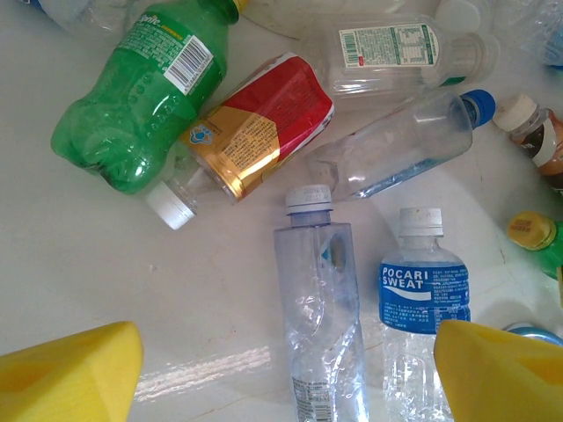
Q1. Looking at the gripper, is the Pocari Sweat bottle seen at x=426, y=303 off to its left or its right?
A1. right

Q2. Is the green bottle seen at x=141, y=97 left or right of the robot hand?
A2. left

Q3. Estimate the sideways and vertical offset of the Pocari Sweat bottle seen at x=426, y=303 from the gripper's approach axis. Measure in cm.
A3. 9.5 centimetres right / 8.6 centimetres down

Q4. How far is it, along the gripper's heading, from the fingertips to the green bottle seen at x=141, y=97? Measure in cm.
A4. 13.1 centimetres

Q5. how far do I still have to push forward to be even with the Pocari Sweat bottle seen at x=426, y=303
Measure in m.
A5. 0.115 metres

